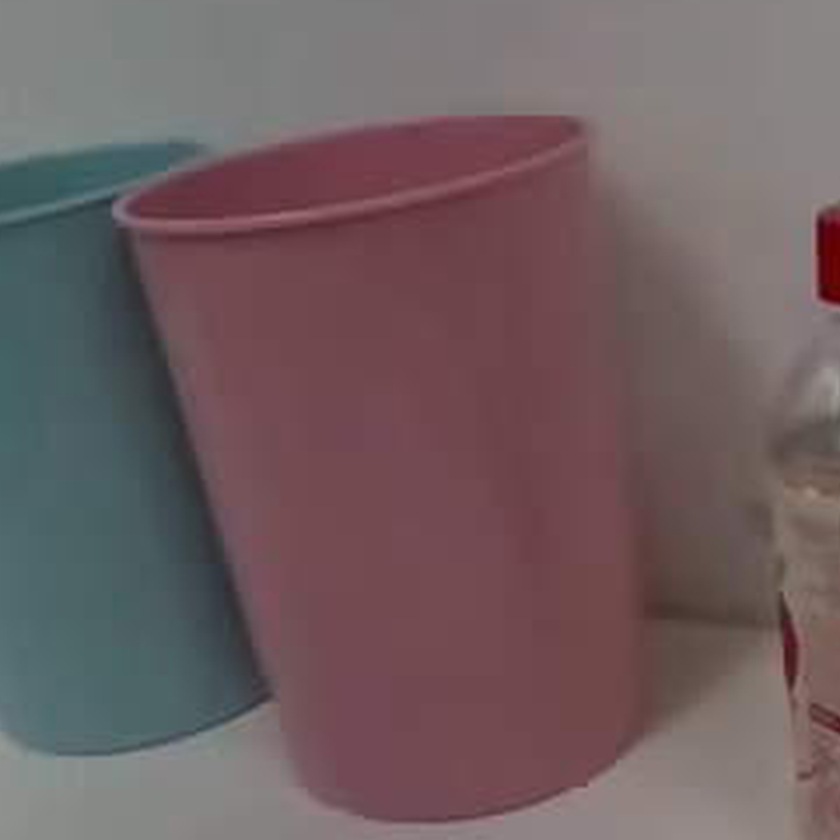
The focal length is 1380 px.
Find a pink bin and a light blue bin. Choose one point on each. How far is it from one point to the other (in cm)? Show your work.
Pink bin: at (404, 418), depth ~ 42.7 cm
Light blue bin: at (15, 358), depth ~ 49.2 cm
Gap across the image ~ 14.9 cm
Depth gap = 49.2 - 42.7 = 6.5 cm
Straight-line distance = sqrt(gap across the image**2 + depth gap**2) = sqrt(14.9**2 + 6.5**2) = 16.3 cm
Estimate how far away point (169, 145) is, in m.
0.594
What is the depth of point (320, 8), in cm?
55.9
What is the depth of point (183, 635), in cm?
55.5
